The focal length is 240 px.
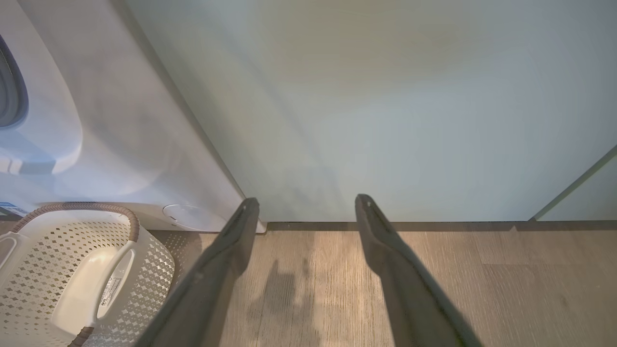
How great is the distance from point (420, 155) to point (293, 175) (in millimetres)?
135

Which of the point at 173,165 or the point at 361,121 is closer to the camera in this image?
the point at 361,121

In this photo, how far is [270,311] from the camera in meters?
0.39

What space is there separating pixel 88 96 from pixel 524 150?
1.313ft

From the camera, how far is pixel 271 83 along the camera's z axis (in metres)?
0.17

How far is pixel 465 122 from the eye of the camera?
0.20 meters

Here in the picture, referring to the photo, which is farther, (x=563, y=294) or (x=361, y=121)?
(x=563, y=294)

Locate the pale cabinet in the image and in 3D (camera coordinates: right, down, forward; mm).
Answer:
(385, 96), at (61, -60, 182)

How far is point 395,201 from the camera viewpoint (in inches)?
12.19

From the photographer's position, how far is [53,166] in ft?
0.85

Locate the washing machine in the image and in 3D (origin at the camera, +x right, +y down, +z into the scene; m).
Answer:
(120, 125), at (-0.167, -0.043, 0.205)

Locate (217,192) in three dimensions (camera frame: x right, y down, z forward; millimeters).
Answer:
(-110, 23, 288)

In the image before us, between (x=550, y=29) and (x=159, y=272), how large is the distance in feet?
1.88

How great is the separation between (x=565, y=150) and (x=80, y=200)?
1.971 feet

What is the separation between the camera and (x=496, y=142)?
0.22m

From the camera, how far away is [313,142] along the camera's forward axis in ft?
0.73

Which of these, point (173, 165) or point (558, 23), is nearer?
point (558, 23)

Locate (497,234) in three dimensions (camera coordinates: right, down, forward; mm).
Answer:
(359, 116, 431)

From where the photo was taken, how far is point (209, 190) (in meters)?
0.28
